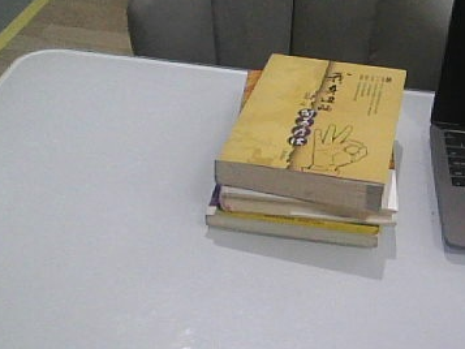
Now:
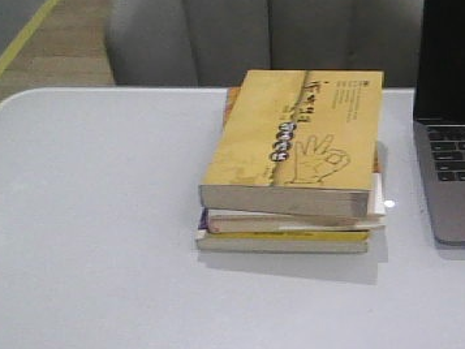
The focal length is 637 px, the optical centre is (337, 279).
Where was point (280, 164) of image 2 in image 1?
[298, 149]
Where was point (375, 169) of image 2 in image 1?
[391, 166]
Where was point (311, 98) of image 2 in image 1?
[333, 88]
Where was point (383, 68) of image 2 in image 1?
[406, 67]
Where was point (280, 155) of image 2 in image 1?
[298, 140]
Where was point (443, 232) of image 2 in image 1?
[452, 236]
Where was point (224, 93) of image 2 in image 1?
[244, 74]
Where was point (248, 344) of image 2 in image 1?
[249, 325]
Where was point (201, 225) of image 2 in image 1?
[212, 202]
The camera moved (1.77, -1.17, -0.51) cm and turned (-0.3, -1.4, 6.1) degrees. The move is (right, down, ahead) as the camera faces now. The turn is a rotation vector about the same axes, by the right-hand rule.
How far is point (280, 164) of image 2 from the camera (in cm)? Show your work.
Same point in image 1: (298, 149)
Lens distortion: small
With the camera's turn undone = (298, 149) rotated by (0.3, 1.4, -6.1) degrees = (300, 150)
Disparity in x = 300 - 280 = 20 px
Pixels from centre = 300 - 337 = -37 px
Depth = (focal length * move right - pixels from centre * move ahead) / disparity = (637 * 1.77 - (-37) * (-0.51)) / 20 = (1127.49 - 18.87) / 20 = 1108.62 / 20 = 55.4 cm
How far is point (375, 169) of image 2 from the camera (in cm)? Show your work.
Same point in image 1: (391, 166)
Lens distortion: small
With the camera's turn undone = (391, 166) rotated by (0.3, 1.4, -6.1) degrees = (394, 156)
Disparity in x = 394 - 375 = 19 px
Pixels from centre = 394 - 337 = 57 px
Depth = (focal length * move right - pixels from centre * move ahead) / disparity = (637 * 1.77 - 57 * (-0.51)) / 19 = (1127.49 - (-29.07)) / 19 = 1156.56 / 19 = 60.9 cm
